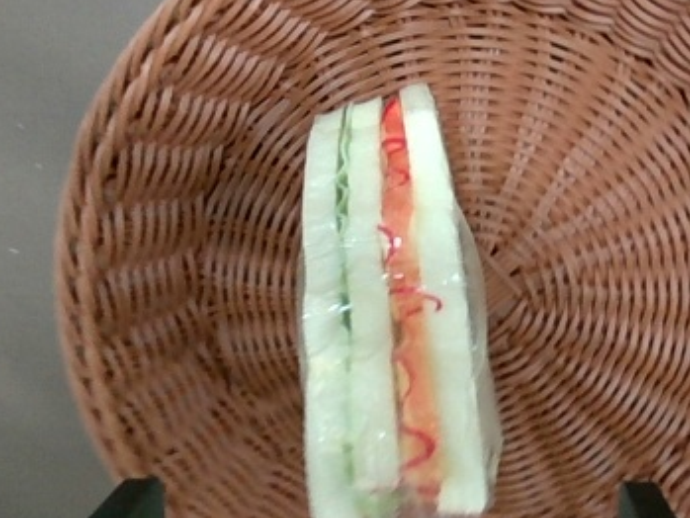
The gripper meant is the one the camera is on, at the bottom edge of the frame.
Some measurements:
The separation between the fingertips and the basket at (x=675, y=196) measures 18.1 centimeters.
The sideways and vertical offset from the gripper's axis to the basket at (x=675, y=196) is 9.9 centimeters right and 4.9 centimeters up.
